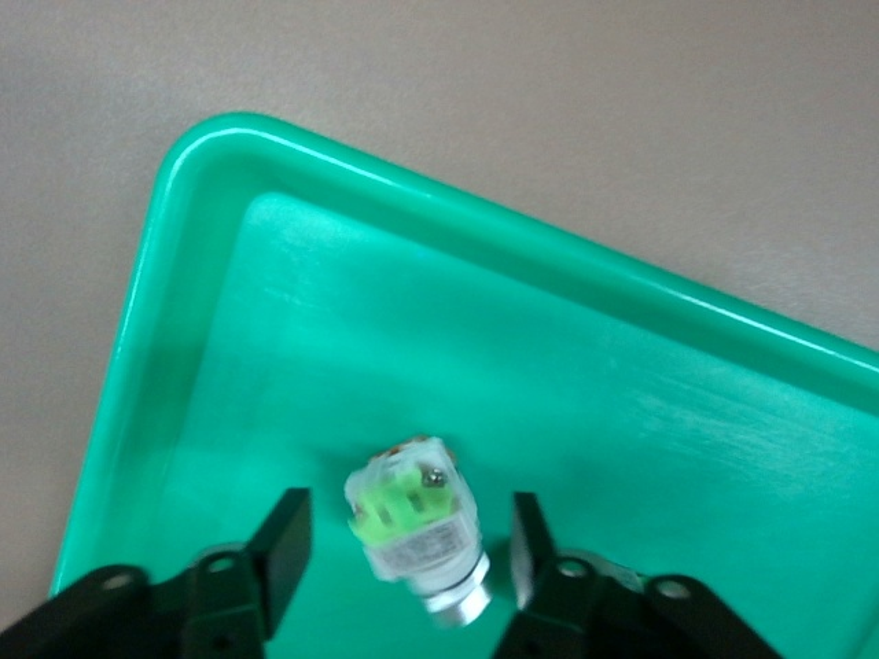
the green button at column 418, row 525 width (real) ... 4.0 centimetres
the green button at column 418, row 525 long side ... 6.5 centimetres
